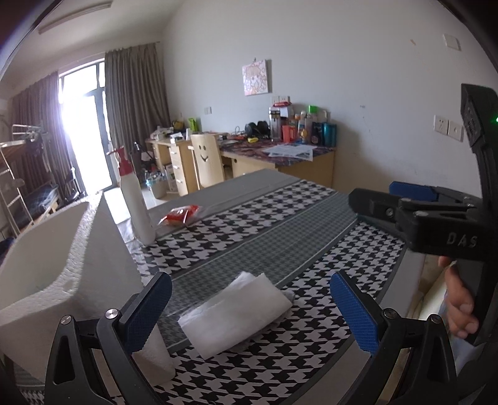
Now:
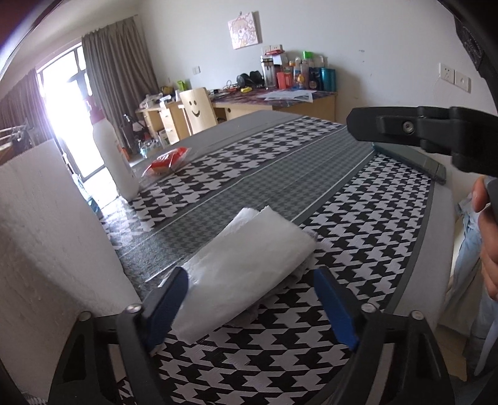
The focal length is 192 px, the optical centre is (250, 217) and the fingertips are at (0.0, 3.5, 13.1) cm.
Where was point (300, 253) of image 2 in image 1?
[279, 310]
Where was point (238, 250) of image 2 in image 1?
[237, 302]
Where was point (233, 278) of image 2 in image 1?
[234, 321]
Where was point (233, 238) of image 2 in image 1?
[235, 293]
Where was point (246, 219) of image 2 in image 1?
[245, 281]
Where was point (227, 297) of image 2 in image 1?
[229, 333]
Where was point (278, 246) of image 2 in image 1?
[266, 303]
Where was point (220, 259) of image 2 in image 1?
[225, 307]
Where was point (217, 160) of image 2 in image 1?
[224, 222]
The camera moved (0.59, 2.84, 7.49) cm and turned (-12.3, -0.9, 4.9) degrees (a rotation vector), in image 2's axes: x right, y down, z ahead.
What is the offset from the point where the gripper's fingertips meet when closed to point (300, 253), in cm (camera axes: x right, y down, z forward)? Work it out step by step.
Same point in image 1: (279, 310)
Lens distortion: too large to triangulate
Depth: about 13.7 cm
Right of the camera: about 3.7 cm
Down from the camera: about 2.7 cm
Offset = (right, down, depth) - fingertips = (3.7, 2.7, 13.7) - (0.0, 3.5, 13.1) = (3.7, -0.8, 0.6) cm
Between the fingers? maybe
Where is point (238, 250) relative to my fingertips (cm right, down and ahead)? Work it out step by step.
Same point in image 1: (237, 302)
Lens distortion: small
Corrected for the turn = (237, 302) rotated by (12.3, 0.9, -4.9) degrees = (246, 257)
Shift in x = 246 - 238 = 8 px, too small to triangulate
Depth: about 12.9 cm
Right of the camera = (x - centre x) * depth / focal length = (238 - 250) * 12.9 / 192 = -0.8 cm
Down from the camera = (y - centre y) * depth / focal length = (250 - 217) * 12.9 / 192 = 2.2 cm
Offset = (right, down, depth) - fingertips = (-0.8, 2.2, 12.9) - (0.0, 3.5, 13.1) = (-0.8, -1.3, -0.2) cm
Between the fingers? maybe
